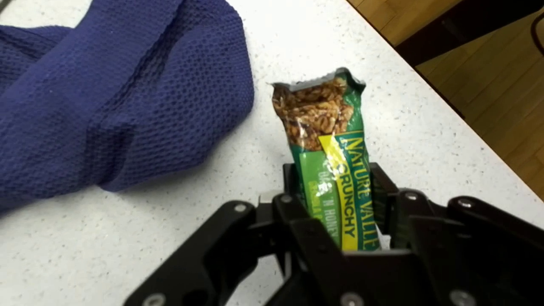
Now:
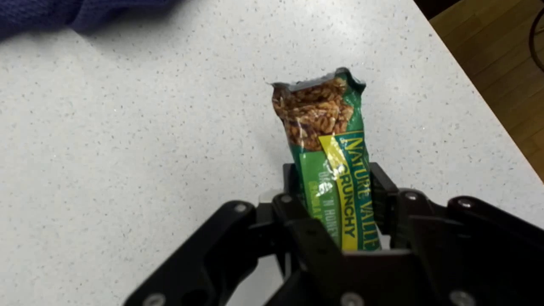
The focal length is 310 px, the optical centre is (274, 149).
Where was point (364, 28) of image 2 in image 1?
[412, 148]
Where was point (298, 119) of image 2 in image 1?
moved
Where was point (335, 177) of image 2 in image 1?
moved
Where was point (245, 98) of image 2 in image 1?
hidden
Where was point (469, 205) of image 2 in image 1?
on the gripper
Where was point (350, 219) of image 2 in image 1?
moved
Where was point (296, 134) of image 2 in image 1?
moved
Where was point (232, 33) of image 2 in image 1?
[274, 169]
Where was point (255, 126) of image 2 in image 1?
hidden
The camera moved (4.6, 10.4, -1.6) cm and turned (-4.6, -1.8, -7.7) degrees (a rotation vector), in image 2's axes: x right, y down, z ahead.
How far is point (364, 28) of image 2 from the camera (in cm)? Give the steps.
Same point in image 1: (412, 148)
Lens distortion: small
Without the rotation = (412, 148) rotated by (4.6, 1.8, 7.7) degrees = (425, 142)
Parallax in y = 142 − 28 = 114 px
Pixels from centre = 142 − 149 = -7 px
Depth = (focal length × move down − pixels from centre × move ahead) / parallax = (310 × 10.4 − (-7) × (-1.6)) / 114 = (3224 − 11.2) / 114 = 3212.8 / 114 = 28.2 cm
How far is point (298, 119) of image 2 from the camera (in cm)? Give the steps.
Same point in image 1: it moved, so can't triangulate
Estimated depth ≈ 15.9 cm
